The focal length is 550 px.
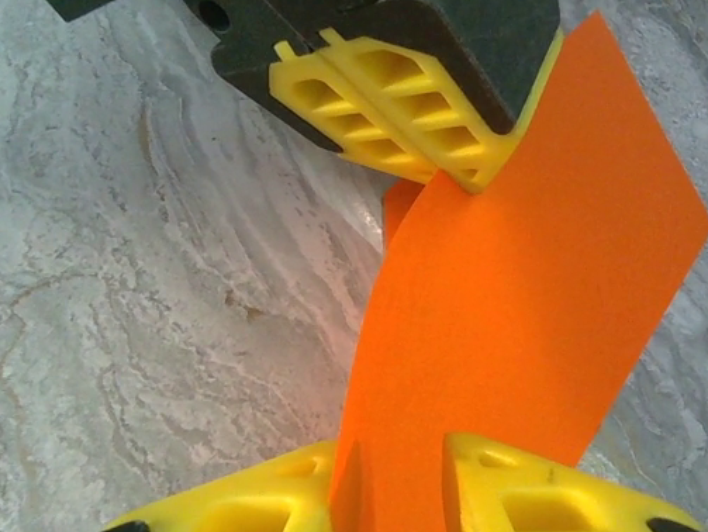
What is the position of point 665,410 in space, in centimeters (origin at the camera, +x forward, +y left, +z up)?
(17.3, -10.2, -4.7)

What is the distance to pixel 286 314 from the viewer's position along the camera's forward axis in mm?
158

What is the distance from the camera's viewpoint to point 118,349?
0.145m

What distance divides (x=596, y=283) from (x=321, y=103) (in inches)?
4.09

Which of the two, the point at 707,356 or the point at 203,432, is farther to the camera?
the point at 707,356

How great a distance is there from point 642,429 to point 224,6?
0.167 m

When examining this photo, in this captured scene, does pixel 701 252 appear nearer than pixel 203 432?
No

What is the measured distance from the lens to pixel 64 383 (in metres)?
0.139

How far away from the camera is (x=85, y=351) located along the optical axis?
14.3 cm

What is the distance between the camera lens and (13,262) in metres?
0.147

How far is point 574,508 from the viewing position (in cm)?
6.9

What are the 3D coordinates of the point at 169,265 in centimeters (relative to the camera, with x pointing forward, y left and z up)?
(15.6, 5.1, 0.0)

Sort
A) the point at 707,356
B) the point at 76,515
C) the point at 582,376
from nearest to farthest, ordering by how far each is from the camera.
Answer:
the point at 76,515, the point at 582,376, the point at 707,356

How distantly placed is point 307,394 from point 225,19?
95 millimetres

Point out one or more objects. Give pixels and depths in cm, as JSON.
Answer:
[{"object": "curved paper", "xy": [532, 283], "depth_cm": 14.7}]

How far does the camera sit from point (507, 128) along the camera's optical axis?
0.102 meters

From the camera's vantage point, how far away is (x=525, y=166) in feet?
0.497

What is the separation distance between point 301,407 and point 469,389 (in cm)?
4.7
